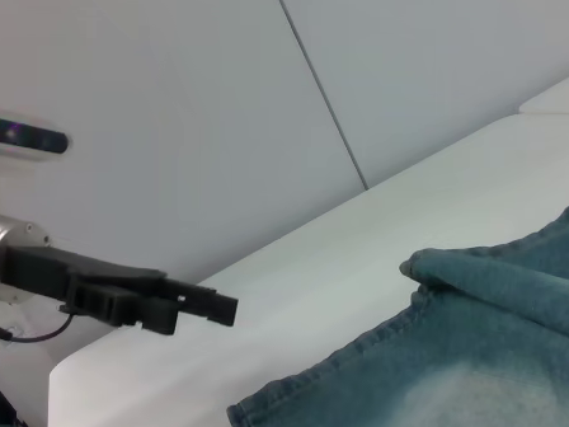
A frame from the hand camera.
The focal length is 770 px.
Work out how far the surface at <400, 250> is from the camera's viewpoint. Roughly is fine.
Answer: 66 cm.
Please identify which of the surface at <207, 127> and the surface at <391, 369> is nearest the camera.
Answer: The surface at <391, 369>.
Using depth, how far is the surface at <400, 250> from the surface at <207, 127>? Roughly is fine.
Answer: 28 cm.
which is deeper the surface at <111, 272> or the surface at <108, 193>
Answer: The surface at <108, 193>.
If I'm looking through this camera, how far away is the surface at <471, 337>? Roughly is fine.
Answer: 45 cm.
How far is the surface at <341, 356> from where the picture was taken? Roughly is fine.
Answer: 51 cm.
Compute the norm of the vector from the surface at <341, 356> to the surface at <471, 337>. Roughly is fine.
Answer: 10 cm.
